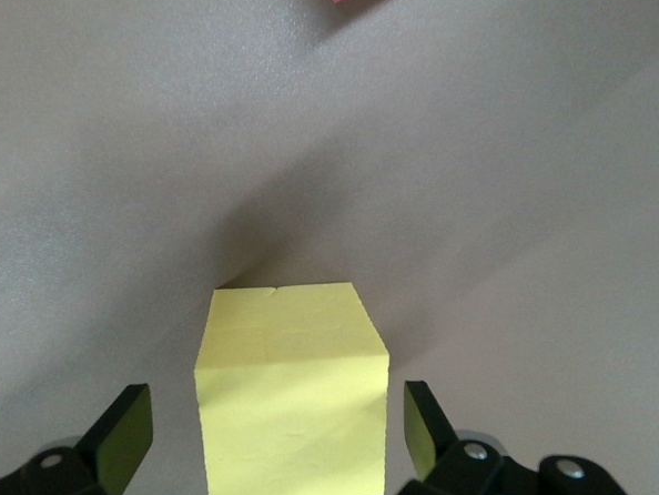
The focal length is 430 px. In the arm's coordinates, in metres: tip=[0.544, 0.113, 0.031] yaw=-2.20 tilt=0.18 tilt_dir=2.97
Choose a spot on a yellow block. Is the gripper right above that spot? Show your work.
Yellow block: at (293, 364)
Where the gripper would land: (278, 390)
Gap right in the picture ~ 0.005 m
Gap up in the picture ~ 0.024 m
Picture right, in the arm's axes = (cos(yaw), sin(yaw)) = (cos(-2.20), sin(-2.20)) = (-0.589, -0.808)
Picture up, in the arm's axes = (-sin(yaw), cos(yaw)) = (0.808, -0.589)
Move = gap right * picture right + gap up * picture up = 0.005 * (-0.589, -0.808) + 0.024 * (0.808, -0.589) = (0.016, -0.018) m
New position = tip + move = (0.544, 0.113) + (0.016, -0.018) = (0.560, 0.095) m
Distance to move = sqrt(0.016**2 + (-0.018)**2) = 0.024 m
Lined up (within 0.02 m)? 0.024 >= 0.02, so no
